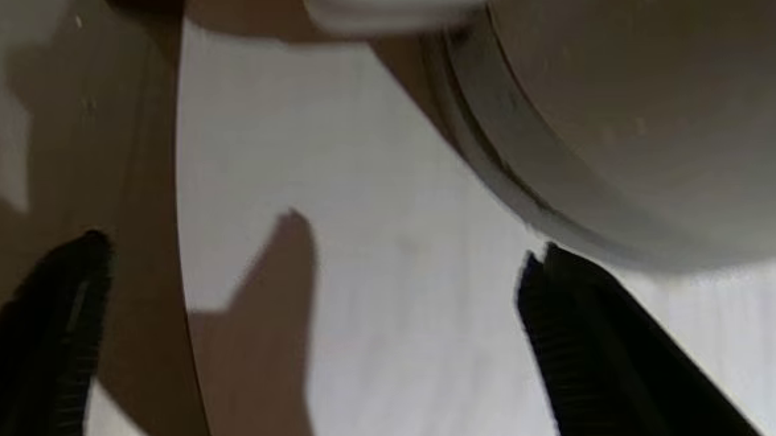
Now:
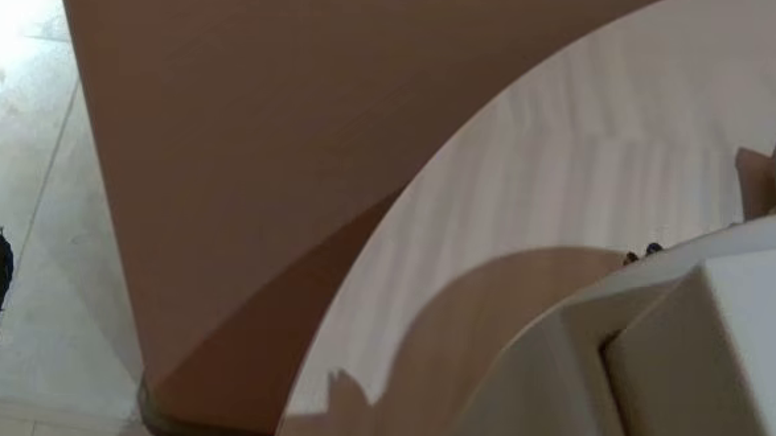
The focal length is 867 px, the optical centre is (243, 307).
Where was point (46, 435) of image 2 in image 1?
out of view
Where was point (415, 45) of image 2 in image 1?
out of view
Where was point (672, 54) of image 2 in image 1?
out of view
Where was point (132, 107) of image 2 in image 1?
out of view
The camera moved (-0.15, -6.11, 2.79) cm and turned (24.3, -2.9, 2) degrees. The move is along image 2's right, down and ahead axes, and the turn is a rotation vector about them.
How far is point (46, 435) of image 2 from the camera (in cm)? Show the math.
Match in image 1: out of view, so can't triangulate
Estimated depth ≈ 110.3 cm
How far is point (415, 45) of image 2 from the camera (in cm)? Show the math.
Match in image 1: out of view, so can't triangulate
Estimated depth ≈ 46.5 cm
